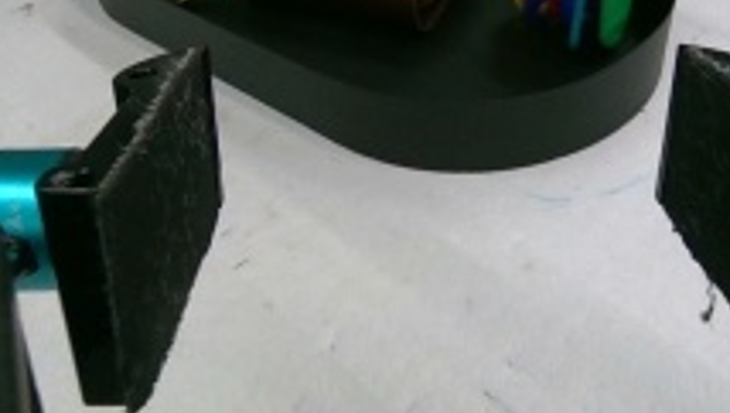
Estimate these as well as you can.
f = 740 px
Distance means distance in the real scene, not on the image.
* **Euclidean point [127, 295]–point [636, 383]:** 14.0 cm
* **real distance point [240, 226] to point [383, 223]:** 4.6 cm
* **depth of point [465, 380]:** 19.0 cm
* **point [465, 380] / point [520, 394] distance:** 1.4 cm
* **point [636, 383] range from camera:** 18.4 cm
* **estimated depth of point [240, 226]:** 23.9 cm
